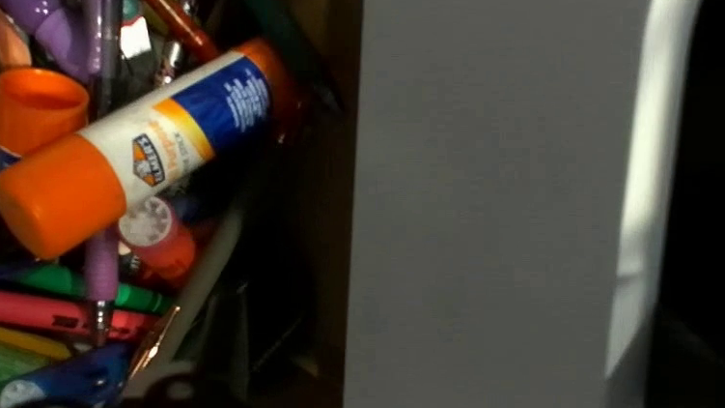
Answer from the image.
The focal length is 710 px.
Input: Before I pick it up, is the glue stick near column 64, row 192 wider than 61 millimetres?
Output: no
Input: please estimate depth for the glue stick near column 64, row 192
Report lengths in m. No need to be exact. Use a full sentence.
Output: The range from the camera to the glue stick near column 64, row 192 is 0.19 metres.
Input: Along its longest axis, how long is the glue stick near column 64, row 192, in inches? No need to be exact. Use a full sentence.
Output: The overall length of the glue stick near column 64, row 192 works out to 4 inches.
